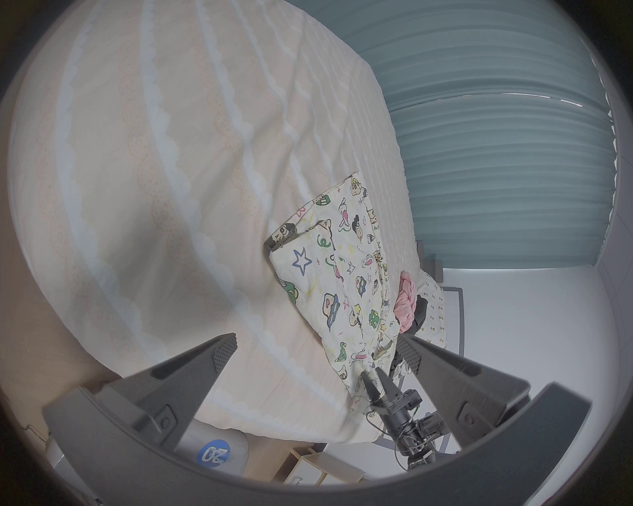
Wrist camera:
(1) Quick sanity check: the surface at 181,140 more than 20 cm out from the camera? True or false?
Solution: False.
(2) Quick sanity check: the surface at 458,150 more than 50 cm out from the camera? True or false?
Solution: True.
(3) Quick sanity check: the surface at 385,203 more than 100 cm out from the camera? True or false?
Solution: False.
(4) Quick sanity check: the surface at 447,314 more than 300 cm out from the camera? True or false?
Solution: False.
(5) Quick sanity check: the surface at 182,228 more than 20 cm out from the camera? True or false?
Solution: False.
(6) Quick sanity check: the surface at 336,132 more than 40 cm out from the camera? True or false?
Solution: False.
